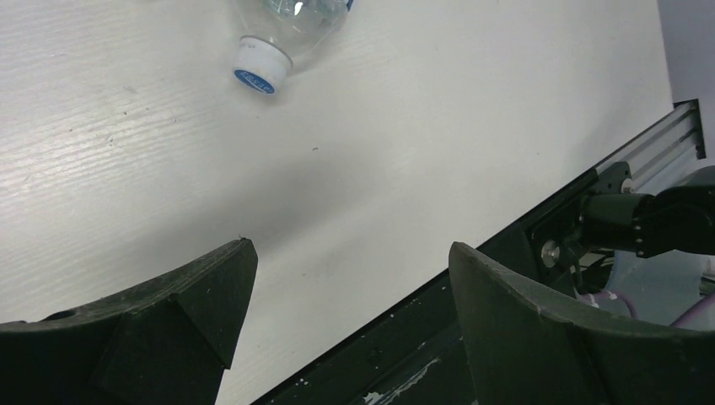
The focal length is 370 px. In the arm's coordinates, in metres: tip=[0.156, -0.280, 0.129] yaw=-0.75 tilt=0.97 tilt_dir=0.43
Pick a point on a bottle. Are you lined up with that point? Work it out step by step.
Bottle: pixel (287, 24)
Going straight down, the gripper lands at: (274, 226)
Gap right in the image ~ -0.001 m
Gap up in the image ~ 0.127 m
Image right, in the arm's axes = (cos(yaw), sin(yaw)) = (cos(-0.75), sin(-0.75)) = (0.732, -0.682)
Image up, in the arm's axes = (-sin(yaw), cos(yaw)) = (0.682, 0.732)
Move = gap right * image right + gap up * image up = -0.001 * (0.732, -0.682) + 0.127 * (0.682, 0.732) = (0.086, 0.094) m
New position = tip + move = (0.156, -0.280) + (0.086, 0.094) = (0.242, -0.186) m
Distance to move = sqrt(0.086**2 + 0.094**2) = 0.127 m
Lined up (within 0.02 m)? 0.127 >= 0.02, so no
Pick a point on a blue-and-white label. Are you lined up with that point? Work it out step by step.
Blue-and-white label: pixel (251, 80)
Going straight down, the gripper lands at: (274, 226)
Gap right in the image ~ -0.022 m
Gap up in the image ~ 0.089 m
Image right, in the arm's axes = (cos(yaw), sin(yaw)) = (cos(-0.75), sin(-0.75)) = (0.732, -0.682)
Image up, in the arm's axes = (-sin(yaw), cos(yaw)) = (0.682, 0.732)
Move = gap right * image right + gap up * image up = -0.022 * (0.732, -0.682) + 0.089 * (0.682, 0.732) = (0.045, 0.080) m
New position = tip + move = (0.156, -0.280) + (0.045, 0.080) = (0.201, -0.200) m
Distance to move = sqrt(0.045**2 + 0.080**2) = 0.092 m
Lined up (within 0.02 m)? 0.092 >= 0.02, so no
